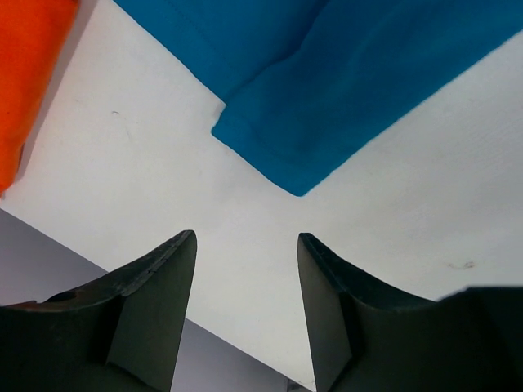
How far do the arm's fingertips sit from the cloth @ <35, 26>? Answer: 148 mm
